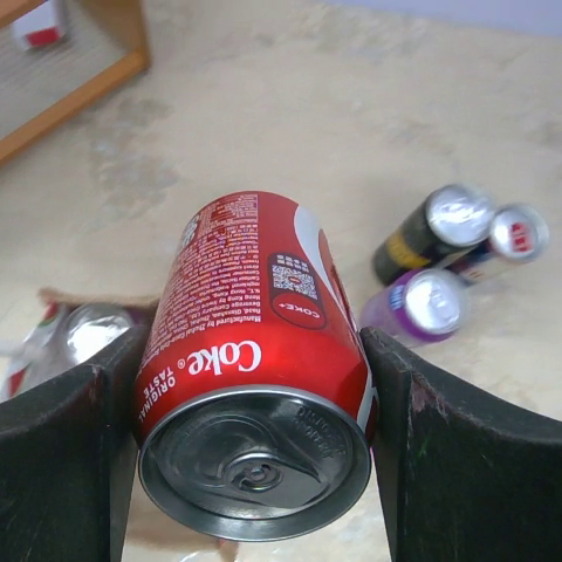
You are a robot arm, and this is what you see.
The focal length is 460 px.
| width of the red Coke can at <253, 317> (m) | 0.058 |
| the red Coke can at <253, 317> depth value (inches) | 4.2 |
